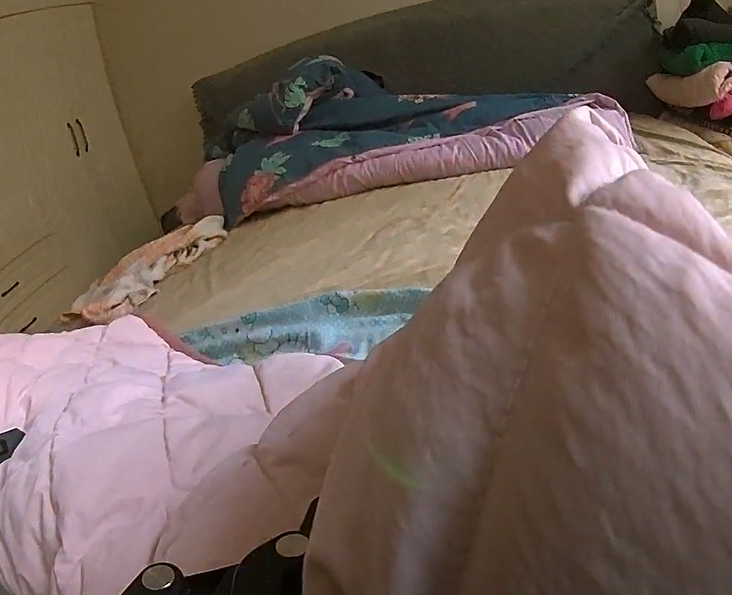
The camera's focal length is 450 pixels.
The surface at (337, 119) lies at a distance from the headboard near (447, 42) of about 0.68 meters.
The small cloth near (151, 267) lies at a distance from the bed near (372, 233) of about 0.65 meters.
The bunched quilt near (388, 138) lies at a distance from the surface at (435, 149) of about 0.14 meters.
The surface at (381, 53) lies at a distance from the surface at (117, 146) of about 1.76 meters.
The surface at (382, 127) lies at a distance from the surface at (318, 54) of about 0.82 meters.
Relative to the camera, the bed near (372, 233) sits at a depth of 0.89 meters.
